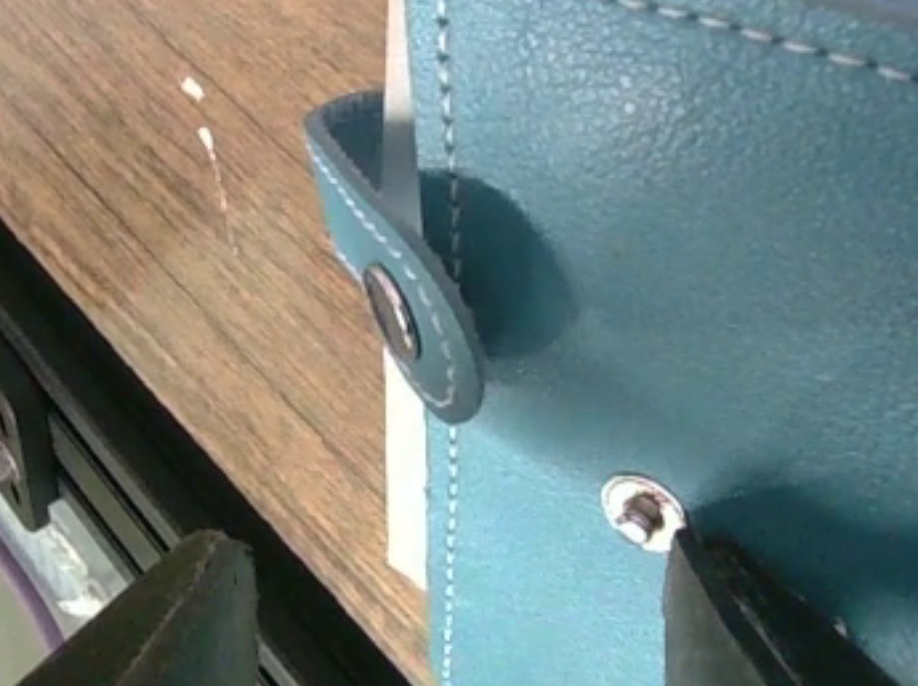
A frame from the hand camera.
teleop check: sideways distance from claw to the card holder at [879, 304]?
2.7cm to the right.

